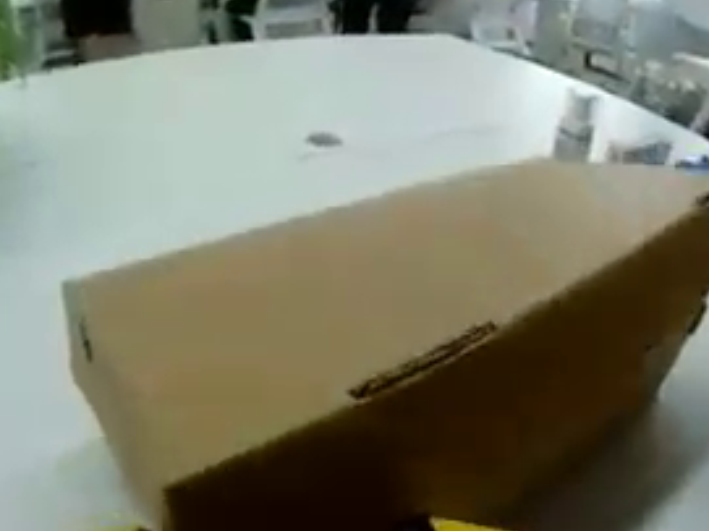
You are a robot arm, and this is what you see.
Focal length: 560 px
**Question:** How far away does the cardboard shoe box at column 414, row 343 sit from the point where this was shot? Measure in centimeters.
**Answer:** Roughly 11.8 cm from the viewpoint.

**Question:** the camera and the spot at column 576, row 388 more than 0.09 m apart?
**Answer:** yes

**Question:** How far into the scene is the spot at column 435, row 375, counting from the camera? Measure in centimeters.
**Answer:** The depth is 11.0 cm.

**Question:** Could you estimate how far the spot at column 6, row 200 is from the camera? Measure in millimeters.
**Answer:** The depth is 452 mm.

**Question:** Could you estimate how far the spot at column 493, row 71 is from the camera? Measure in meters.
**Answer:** Looks like 1.000 m.

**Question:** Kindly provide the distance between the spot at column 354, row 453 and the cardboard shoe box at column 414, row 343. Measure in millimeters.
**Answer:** 28 mm or so.

